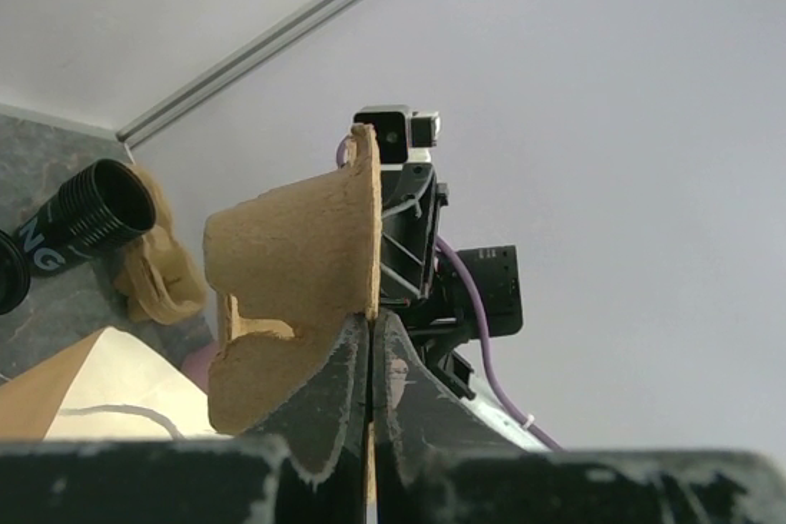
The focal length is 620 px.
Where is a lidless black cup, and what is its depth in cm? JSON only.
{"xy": [98, 214], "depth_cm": 61.2}
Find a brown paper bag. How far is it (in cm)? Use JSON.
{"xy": [105, 393], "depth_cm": 31.7}
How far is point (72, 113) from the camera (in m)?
0.876
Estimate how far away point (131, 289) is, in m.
0.778
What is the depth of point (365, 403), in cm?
9.4
